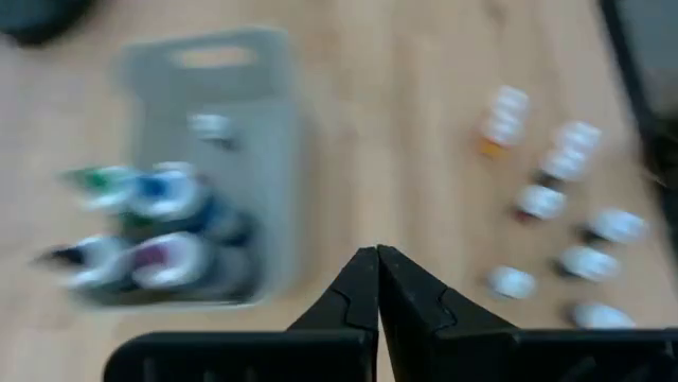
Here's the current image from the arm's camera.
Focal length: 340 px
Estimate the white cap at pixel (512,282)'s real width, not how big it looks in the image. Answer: 0.8 inches
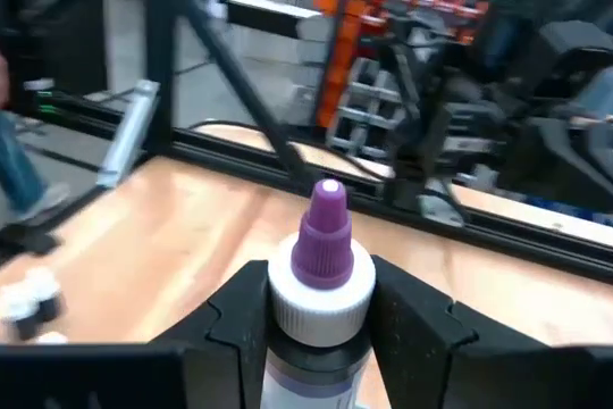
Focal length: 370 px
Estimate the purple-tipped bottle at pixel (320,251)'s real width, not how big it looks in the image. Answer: 0.4 inches
